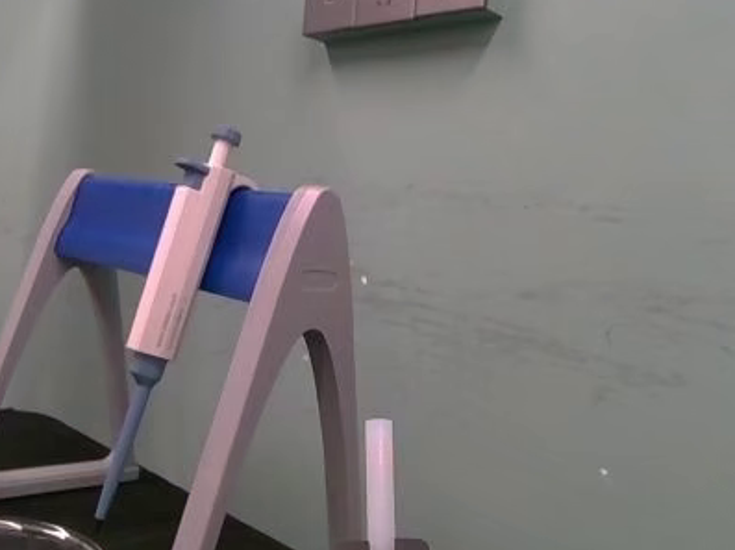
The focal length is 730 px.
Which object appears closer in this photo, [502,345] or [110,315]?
[110,315]

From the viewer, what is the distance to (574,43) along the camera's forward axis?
2.326 ft

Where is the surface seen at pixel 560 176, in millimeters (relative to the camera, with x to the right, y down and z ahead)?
(185, -94, 714)

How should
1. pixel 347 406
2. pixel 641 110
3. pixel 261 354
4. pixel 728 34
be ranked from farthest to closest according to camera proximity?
pixel 641 110, pixel 728 34, pixel 347 406, pixel 261 354

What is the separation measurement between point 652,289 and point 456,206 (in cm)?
22.6

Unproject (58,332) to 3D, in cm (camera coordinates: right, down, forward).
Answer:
(-61.8, 11.5, 142.7)

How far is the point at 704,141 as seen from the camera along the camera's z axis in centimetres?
62.9

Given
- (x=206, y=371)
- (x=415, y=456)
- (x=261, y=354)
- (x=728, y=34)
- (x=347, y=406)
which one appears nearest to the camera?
(x=261, y=354)

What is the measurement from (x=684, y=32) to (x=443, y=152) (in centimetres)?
26.0

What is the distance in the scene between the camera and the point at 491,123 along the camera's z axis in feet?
2.513

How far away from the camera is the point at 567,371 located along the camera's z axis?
2.294ft

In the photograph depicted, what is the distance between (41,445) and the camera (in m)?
0.706

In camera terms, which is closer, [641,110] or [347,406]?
[347,406]

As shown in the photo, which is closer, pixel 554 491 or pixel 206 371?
pixel 554 491

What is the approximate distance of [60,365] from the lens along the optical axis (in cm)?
141.8

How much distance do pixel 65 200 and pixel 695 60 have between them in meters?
0.540

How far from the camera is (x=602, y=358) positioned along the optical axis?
2.225ft

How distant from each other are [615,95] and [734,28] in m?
0.106

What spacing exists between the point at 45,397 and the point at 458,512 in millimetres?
1021

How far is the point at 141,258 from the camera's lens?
500 millimetres

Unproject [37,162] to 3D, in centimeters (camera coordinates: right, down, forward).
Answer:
(-66.6, -22.8, 145.0)

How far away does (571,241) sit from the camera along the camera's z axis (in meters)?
0.704

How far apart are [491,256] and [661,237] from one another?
172 millimetres
